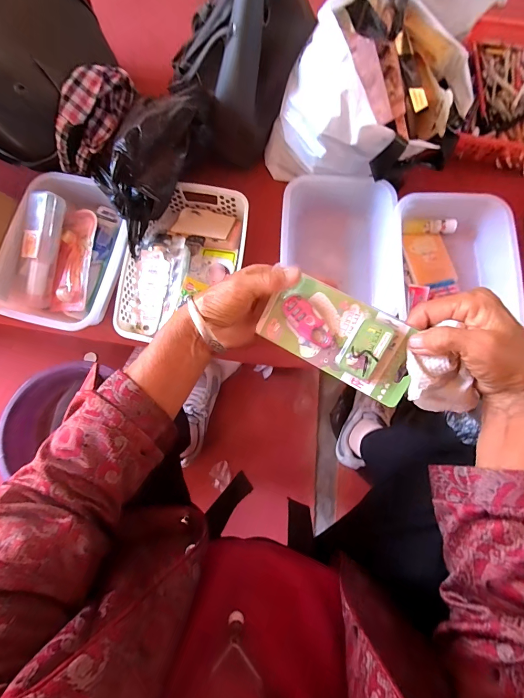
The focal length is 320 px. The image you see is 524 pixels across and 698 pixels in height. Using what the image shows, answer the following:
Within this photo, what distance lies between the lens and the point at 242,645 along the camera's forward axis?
20.6 cm

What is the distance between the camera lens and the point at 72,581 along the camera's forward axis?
0.706ft

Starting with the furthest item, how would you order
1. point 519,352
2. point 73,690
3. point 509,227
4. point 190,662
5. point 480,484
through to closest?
point 509,227 → point 480,484 → point 519,352 → point 190,662 → point 73,690

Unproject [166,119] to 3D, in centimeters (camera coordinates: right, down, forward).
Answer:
(-15.2, -36.6, 50.5)

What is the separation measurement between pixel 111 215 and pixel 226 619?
27.30 inches

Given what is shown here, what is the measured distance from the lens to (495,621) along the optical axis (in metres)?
0.232

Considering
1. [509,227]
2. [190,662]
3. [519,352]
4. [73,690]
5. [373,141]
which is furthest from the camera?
[509,227]

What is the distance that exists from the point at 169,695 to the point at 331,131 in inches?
25.71

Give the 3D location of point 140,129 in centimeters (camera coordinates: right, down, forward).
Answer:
(-18.9, -34.4, 49.4)

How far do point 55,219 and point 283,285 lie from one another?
1.858ft

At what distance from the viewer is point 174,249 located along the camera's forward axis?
566mm

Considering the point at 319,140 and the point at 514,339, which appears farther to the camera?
the point at 319,140

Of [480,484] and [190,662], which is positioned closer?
[190,662]

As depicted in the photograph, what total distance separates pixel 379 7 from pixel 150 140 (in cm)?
40.4

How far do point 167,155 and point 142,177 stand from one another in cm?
5.6

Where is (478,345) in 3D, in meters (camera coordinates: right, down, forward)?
(0.152, -0.002, 0.223)

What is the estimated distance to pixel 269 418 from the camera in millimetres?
753

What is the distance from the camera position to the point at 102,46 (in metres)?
0.658

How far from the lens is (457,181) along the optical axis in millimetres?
695

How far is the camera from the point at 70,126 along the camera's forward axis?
1.833 ft

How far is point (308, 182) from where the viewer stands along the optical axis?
0.609 metres

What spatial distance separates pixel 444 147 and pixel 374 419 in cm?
50.5

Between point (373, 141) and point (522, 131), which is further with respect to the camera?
point (522, 131)
